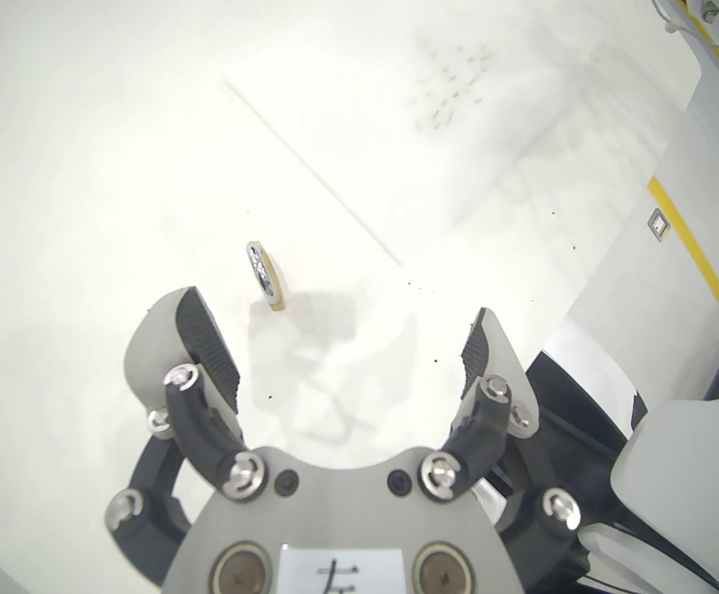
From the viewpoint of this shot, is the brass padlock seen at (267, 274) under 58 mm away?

No

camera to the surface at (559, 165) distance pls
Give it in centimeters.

Close to 25.0 cm.

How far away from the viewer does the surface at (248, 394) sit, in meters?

0.192 m, roughly.

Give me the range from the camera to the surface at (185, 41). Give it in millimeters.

Around 186 mm.

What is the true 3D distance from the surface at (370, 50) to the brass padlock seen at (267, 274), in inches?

They're about 8.4 in apart.

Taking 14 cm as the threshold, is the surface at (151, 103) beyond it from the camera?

Yes

